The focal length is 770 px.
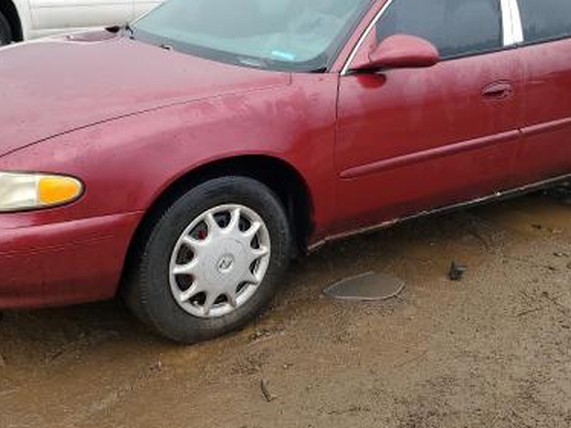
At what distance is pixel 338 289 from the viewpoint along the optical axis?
3726 mm

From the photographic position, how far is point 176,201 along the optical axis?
291 cm

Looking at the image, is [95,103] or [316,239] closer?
[95,103]

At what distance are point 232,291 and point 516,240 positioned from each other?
1.92 m

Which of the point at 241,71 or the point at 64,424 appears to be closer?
the point at 64,424

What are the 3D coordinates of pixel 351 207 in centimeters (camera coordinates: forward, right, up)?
(346, 29, 3)

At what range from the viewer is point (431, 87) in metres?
3.54

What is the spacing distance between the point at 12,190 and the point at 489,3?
2543 millimetres

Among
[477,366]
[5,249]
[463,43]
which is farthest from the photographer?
[463,43]

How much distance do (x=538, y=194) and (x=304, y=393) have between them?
2825 millimetres

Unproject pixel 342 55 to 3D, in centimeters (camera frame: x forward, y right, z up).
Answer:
(331, 25, 68)

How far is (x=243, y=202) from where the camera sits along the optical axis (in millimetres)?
3101

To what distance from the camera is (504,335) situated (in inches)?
134

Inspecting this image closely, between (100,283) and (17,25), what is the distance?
5405 millimetres

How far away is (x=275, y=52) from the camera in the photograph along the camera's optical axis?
341cm

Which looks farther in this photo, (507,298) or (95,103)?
(507,298)

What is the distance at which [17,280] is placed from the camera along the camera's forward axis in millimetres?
2676

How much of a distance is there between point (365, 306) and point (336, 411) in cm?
82

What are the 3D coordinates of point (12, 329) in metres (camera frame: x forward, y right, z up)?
(3.25, -1.14, -0.48)

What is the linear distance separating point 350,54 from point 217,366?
55.7 inches

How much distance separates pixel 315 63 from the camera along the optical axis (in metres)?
3.31

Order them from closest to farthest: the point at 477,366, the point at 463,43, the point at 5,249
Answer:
1. the point at 5,249
2. the point at 477,366
3. the point at 463,43

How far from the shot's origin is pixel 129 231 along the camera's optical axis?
9.20 ft
